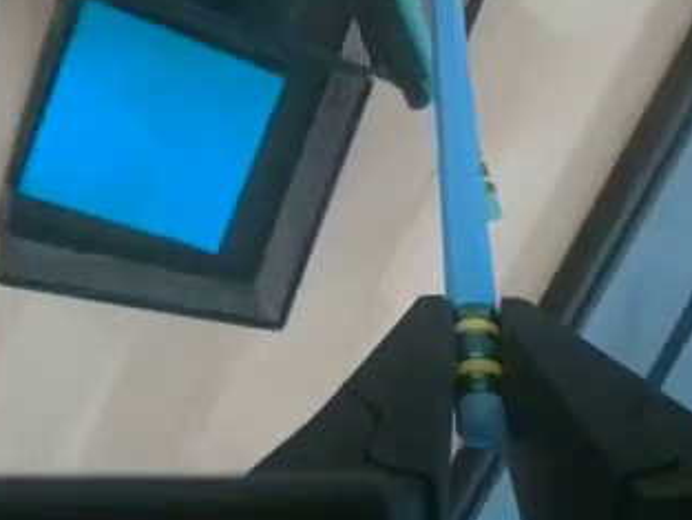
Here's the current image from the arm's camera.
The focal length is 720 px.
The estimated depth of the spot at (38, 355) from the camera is 30 cm.
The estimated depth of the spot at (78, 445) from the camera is 33 cm.
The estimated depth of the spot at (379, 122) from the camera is 32 cm.
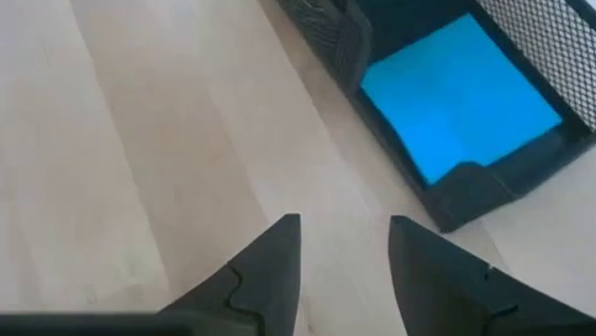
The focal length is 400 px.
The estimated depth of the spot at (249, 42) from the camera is 22 cm.
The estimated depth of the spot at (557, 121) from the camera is 19 cm.
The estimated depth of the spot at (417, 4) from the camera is 19 cm.
